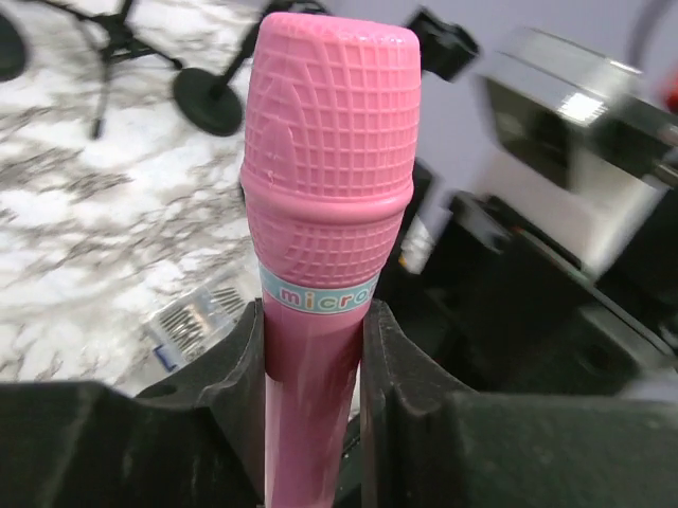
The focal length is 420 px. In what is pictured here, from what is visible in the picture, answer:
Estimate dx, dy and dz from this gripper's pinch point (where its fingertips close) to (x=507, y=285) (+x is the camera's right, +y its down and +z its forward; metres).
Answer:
(0.068, -0.009, 0.004)

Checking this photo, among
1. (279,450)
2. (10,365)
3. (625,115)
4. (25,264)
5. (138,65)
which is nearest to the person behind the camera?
(625,115)

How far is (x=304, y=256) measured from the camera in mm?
101

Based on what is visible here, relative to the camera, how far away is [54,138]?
0.43 meters

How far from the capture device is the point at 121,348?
395mm

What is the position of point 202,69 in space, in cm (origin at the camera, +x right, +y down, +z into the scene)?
(-20.4, -27.9, 60.4)

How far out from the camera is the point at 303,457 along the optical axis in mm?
151

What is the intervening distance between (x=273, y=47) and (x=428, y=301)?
0.446 ft

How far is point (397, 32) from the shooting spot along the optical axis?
85 mm

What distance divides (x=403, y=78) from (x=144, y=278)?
1.376 ft

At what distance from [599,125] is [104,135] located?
50.6 cm

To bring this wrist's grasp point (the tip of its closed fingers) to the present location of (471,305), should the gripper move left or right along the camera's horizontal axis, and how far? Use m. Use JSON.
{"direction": "right", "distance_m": 0.058}

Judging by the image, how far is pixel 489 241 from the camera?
0.17 meters

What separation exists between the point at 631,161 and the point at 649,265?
0.06 meters

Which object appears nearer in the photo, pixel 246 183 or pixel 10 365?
pixel 246 183

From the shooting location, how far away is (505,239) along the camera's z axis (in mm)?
158

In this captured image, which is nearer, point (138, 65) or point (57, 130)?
point (57, 130)

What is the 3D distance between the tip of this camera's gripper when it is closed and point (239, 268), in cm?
39.4

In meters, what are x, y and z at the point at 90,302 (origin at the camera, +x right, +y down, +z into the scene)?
(-0.241, 0.041, 0.394)

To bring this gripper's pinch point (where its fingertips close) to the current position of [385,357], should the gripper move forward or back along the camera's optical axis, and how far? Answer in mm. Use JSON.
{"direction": "back", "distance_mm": 57}

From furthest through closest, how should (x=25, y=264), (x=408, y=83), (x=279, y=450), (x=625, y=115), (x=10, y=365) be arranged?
1. (x=25, y=264)
2. (x=10, y=365)
3. (x=279, y=450)
4. (x=625, y=115)
5. (x=408, y=83)

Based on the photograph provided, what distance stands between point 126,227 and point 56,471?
464 mm

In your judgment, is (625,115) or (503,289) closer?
(625,115)

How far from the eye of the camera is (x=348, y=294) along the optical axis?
0.11 meters

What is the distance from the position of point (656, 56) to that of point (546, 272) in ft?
2.31

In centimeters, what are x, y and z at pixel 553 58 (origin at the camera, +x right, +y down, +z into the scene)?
(6.5, -6.1, 12.6)

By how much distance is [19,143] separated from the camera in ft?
1.34
